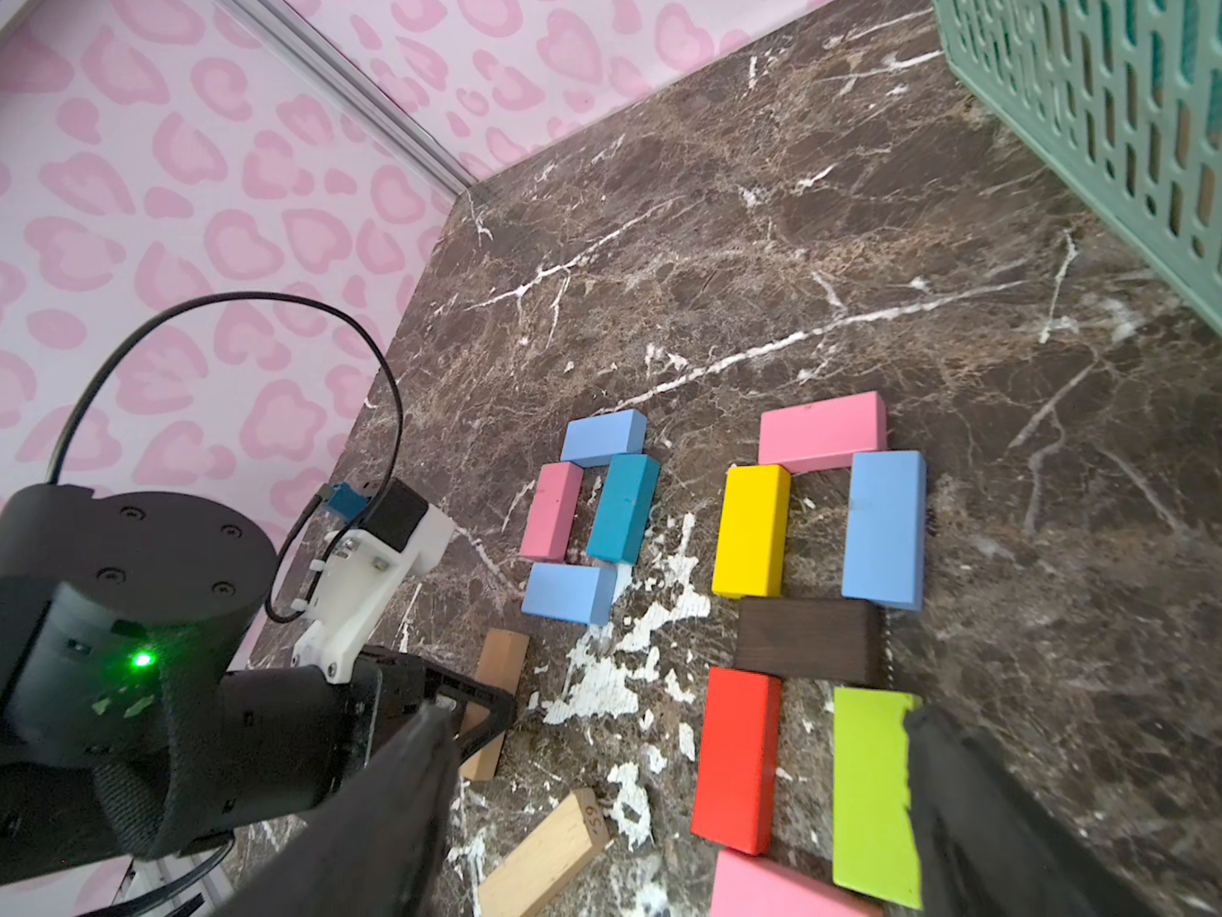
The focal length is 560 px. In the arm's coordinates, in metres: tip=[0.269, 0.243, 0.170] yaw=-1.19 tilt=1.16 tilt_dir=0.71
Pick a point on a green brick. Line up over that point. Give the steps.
Green brick: pixel (877, 857)
Where the gripper would land: (933, 787)
Gap right in the picture ≈ -0.020 m
Gap up in the picture ≈ -0.019 m
Picture right, in the arm's axes = (cos(yaw), sin(yaw)) = (cos(-1.19), sin(-1.19)) = (0.372, -0.928)
Picture up, in the arm's axes = (-sin(yaw), cos(yaw)) = (0.928, 0.372)
Move = gap right × picture right + gap up × picture up = -0.020 × (0.372, -0.928) + (-0.019) × (0.928, 0.372) = (-0.025, 0.011) m
Goal = tip + move = (0.269, 0.243) + (-0.025, 0.011) = (0.244, 0.254) m
Length of the move = √((-0.025)² + 0.011²) = 0.027 m
Lined up before the move (within 0.02 m)? 0.027 ≥ 0.02, so no
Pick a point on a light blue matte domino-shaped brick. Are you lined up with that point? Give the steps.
Light blue matte domino-shaped brick: pixel (883, 567)
Where the gripper would land: (933, 787)
Gap right in the picture ≈ 0.001 m
Gap up in the picture ≈ 0.071 m
Picture right, in the arm's axes = (cos(yaw), sin(yaw)) = (cos(-1.19), sin(-1.19)) = (0.372, -0.928)
Picture up, in the arm's axes = (-sin(yaw), cos(yaw)) = (0.928, 0.372)
Move = gap right × picture right + gap up × picture up = 0.001 × (0.372, -0.928) + 0.071 × (0.928, 0.372) = (0.066, 0.025) m
Goal = tip + move = (0.269, 0.243) + (0.066, 0.025) = (0.335, 0.268) m
Length of the move = √(0.066² + 0.025²) = 0.071 m
Lined up (within 0.02 m)? 0.071 ≥ 0.02, so no
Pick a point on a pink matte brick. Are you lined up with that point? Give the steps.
Pink matte brick: pixel (811, 436)
Where the gripper would land: (933, 787)
Gap right in the picture ≈ -0.020 m
Gap up in the picture ≈ 0.136 m
Picture right, in the arm's axes = (cos(yaw), sin(yaw)) = (cos(-1.19), sin(-1.19)) = (0.372, -0.928)
Picture up, in the arm's axes = (-sin(yaw), cos(yaw)) = (0.928, 0.372)
Move = gap right × picture right + gap up × picture up = -0.020 × (0.372, -0.928) + 0.136 × (0.928, 0.372) = (0.119, 0.069) m
Goal = tip + move = (0.269, 0.243) + (0.119, 0.069) = (0.388, 0.312) m
Length of the move = √(0.119² + 0.069²) = 0.138 m
Lined up (within 0.02 m)? 0.138 ≥ 0.02, so no
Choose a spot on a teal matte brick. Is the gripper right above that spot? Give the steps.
Teal matte brick: pixel (635, 471)
Where the gripper would land: (933, 787)
Gap right in the picture ≈ -0.131 m
Gap up in the picture ≈ 0.152 m
Picture right, in the arm's axes = (cos(yaw), sin(yaw)) = (cos(-1.19), sin(-1.19)) = (0.372, -0.928)
Picture up, in the arm's axes = (-sin(yaw), cos(yaw)) = (0.928, 0.372)
Move = gap right × picture right + gap up × picture up = -0.131 × (0.372, -0.928) + 0.152 × (0.928, 0.372) = (0.092, 0.178) m
Goal = tip + move = (0.269, 0.243) + (0.092, 0.178) = (0.361, 0.421) m
Length of the move = √(0.092² + 0.178²) = 0.200 m
Lined up (within 0.02 m)? 0.200 ≥ 0.02, so no
